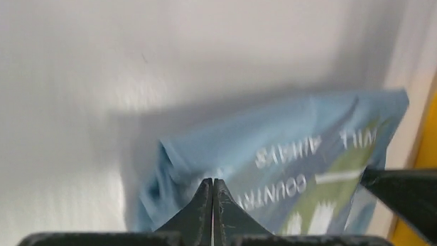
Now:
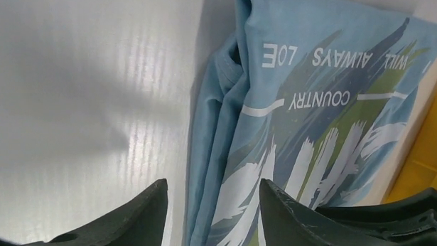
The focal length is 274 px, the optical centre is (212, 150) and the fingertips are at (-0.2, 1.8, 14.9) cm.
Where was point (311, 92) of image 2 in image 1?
[260, 190]
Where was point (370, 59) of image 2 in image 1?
[321, 145]
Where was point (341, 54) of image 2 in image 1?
[287, 149]
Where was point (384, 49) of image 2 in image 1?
[336, 132]
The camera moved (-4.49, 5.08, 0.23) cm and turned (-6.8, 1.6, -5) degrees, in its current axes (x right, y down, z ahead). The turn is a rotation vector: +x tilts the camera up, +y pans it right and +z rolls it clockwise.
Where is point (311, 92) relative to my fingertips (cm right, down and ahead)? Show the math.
Match in image 1: (260, 190)
Lens distortion: small
Without the rotation = (260, 190) rotated by (6.8, -1.6, 5) degrees = (249, 161)
Parallax in y = 161 - 92 = 69 px
Pixels from centre = 161 - 150 = 11 px
Depth = (focal length * move down - pixels from centre * move ahead) / parallax = (274 * 5.08 - 11 * 0.23) / 69 = (1391.92 - 2.53) / 69 = 1389.39 / 69 = 20.1 cm
Right of the camera = (x - centre x) * depth / focal length = (311 - 212) * 20.1 / 274 = 7.3 cm
Down from the camera = (y - centre y) * depth / focal length = (92 - 150) * 20.1 / 274 = -4.3 cm
From the fingertips = (right, down, depth) - fingertips = (7.3, -4.3, 20.1) - (-0.2, 1.8, 14.9) = (7.5, -6.1, 5.2) cm
Between the fingers? no
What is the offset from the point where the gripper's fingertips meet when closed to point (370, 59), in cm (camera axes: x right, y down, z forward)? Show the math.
Match in image 1: (321, 145)
Lens distortion: small
Without the rotation = (321, 145) rotated by (6.8, -1.6, 5) degrees = (314, 122)
Parallax in y = 122 - 59 = 63 px
Pixels from centre = 122 - 150 = -28 px
Depth = (focal length * move down - pixels from centre * move ahead) / parallax = (274 * 5.08 - (-28) * 0.23) / 63 = (1391.92 - (-6.44)) / 63 = 1398.36 / 63 = 22.2 cm
Right of the camera ≈ 13.1 cm
Down from the camera ≈ -7.5 cm
From the fingertips = (right, down, depth) - fingertips = (13.1, -7.5, 22.2) - (-0.2, 1.8, 14.9) = (13.3, -9.3, 7.3) cm
Between the fingers? no
